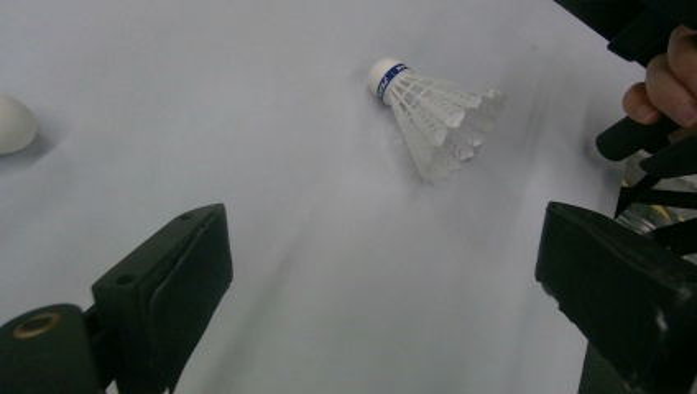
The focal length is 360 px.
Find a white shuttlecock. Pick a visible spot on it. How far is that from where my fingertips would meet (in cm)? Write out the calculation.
Where the fingertips would meet: pixel (379, 220), depth ≈ 11.4 cm
White shuttlecock: pixel (446, 115), depth ≈ 18.0 cm
Ahead = object depth - fingertip depth = 18.0 - 11.4 = 6.6 cm
Right of the fingertips ≈ 4.0 cm
Down from the fingertips ≈ -4.9 cm
Total distance = sqrt(ahead^2 + right^2 + down^2) = sqrt(6.6^2 + 4.0^2 + (-4.9)^2) = 9.1 cm
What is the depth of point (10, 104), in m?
0.147
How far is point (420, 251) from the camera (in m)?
0.201
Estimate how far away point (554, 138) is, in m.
0.267
